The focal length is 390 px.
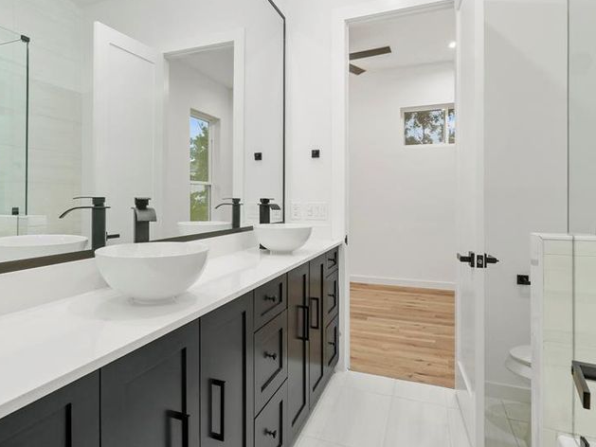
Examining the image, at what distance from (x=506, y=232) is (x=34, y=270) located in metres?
2.43

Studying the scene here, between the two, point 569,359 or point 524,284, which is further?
point 524,284

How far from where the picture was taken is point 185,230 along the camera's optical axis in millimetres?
1695

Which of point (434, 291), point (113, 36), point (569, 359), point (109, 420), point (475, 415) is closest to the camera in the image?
point (109, 420)

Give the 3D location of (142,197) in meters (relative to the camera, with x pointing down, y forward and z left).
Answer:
(-0.10, 1.39, 0.58)

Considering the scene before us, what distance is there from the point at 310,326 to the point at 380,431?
64 centimetres

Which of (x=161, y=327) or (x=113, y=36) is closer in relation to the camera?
(x=161, y=327)

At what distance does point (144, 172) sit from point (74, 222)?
37 centimetres

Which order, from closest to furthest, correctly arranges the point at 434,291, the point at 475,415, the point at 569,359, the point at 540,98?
the point at 569,359 → the point at 475,415 → the point at 540,98 → the point at 434,291

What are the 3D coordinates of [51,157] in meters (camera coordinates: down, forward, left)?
(-0.18, 0.99, 0.68)

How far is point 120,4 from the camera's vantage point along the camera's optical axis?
4.00ft

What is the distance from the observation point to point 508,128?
2.42 meters

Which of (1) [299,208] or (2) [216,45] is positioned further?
(1) [299,208]

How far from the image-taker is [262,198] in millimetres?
2433

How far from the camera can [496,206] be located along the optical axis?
2.47m

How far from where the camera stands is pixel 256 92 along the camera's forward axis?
2324mm

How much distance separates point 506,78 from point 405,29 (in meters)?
1.76

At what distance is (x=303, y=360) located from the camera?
1.92 metres

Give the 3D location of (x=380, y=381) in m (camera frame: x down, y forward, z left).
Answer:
(1.00, 2.62, -0.51)

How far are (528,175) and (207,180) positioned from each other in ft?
6.04

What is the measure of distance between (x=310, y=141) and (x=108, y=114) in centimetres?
168

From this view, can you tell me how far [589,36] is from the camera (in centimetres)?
146

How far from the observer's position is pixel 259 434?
54.7 inches
